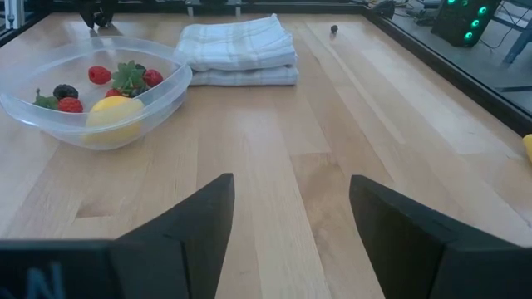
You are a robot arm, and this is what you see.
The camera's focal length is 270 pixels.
Q: need to line up on the container at pixel (x=60, y=66), how much each way
1: 25.8 cm right and 3.4 cm up
2: 25.8 cm left and 3.4 cm down
3: 25.8 cm right and 3.4 cm down
4: 25.8 cm left and 3.4 cm up
A: 4: 25.8 cm left and 3.4 cm up
Q: need to line up on the white-and-grey checked cloth at pixel (x=243, y=46), how much each way
1: 4.2 cm left and 5.7 cm up
2: 4.2 cm right and 5.7 cm down
3: 4.2 cm right and 5.7 cm up
4: 4.2 cm left and 5.7 cm down
A: 1: 4.2 cm left and 5.7 cm up
Q: need to line up on the yellow lemon at pixel (x=117, y=107), how much each way
1: 14.4 cm left and 0.5 cm up
2: 14.4 cm right and 0.5 cm up
A: 1: 14.4 cm left and 0.5 cm up
Q: I need the approach-axis distance from the fingertips to the white-and-grey checked cloth at pixel (x=243, y=46).
1: 30.8 cm
2: 54.2 cm
3: 17.5 cm
4: 10.0 cm
A: 1: 30.8 cm
Q: What distance along the pointing axis separates the jaws from the container at pixel (x=60, y=66)?
1: 119.9 cm
2: 41.1 cm
3: 24.0 cm
4: 70.2 cm
A: 3: 24.0 cm
Q: How far forward of the tool tip is the yellow lemon at pixel (x=117, y=107), along the tool axis?
1: 21.8 cm
2: 32.8 cm
3: 9.7 cm
4: 14.5 cm
A: 4: 14.5 cm
